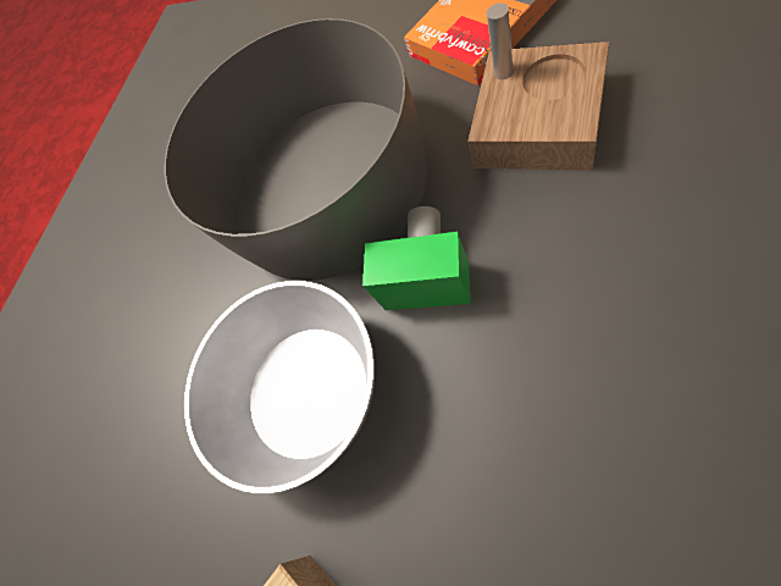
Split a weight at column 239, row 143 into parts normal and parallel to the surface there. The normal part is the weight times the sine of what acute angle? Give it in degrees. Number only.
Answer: 5
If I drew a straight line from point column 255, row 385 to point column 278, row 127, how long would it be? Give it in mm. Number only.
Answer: 244
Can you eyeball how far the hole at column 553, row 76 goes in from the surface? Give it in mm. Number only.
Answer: 4
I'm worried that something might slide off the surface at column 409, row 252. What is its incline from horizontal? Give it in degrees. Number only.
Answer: 0
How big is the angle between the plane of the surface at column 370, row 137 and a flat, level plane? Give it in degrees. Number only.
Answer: 0
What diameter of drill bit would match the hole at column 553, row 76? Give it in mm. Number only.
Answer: 42
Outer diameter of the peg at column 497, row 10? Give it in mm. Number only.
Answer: 14
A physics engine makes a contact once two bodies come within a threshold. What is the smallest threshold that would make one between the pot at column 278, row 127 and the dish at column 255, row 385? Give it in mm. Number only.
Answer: 18
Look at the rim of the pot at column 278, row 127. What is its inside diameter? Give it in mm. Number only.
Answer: 187
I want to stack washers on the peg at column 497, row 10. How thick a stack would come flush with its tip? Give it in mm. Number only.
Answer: 50
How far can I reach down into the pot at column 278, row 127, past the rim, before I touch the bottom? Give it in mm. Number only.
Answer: 79
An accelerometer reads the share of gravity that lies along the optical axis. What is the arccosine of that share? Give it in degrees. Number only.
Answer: 29
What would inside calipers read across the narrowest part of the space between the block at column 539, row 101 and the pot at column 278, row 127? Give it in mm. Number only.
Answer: 34
